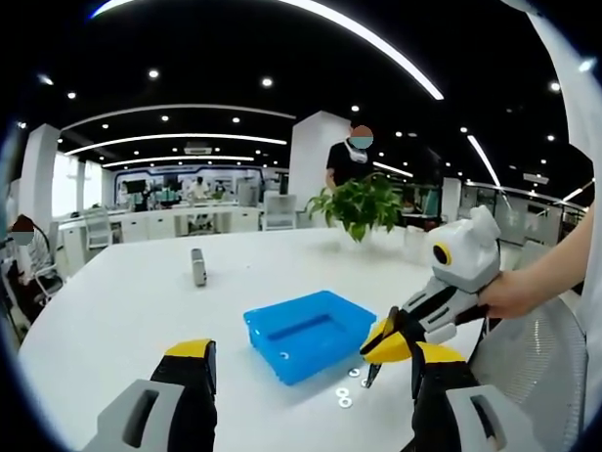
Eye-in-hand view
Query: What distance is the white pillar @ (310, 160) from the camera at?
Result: 336.2 centimeters.
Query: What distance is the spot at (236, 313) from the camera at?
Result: 35.9 centimeters.
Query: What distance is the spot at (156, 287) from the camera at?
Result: 41.9 centimeters.
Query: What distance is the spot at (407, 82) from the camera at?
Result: 195.9 centimeters.
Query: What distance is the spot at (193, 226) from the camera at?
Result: 421.1 centimeters.
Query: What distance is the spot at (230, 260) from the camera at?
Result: 66.9 centimeters.
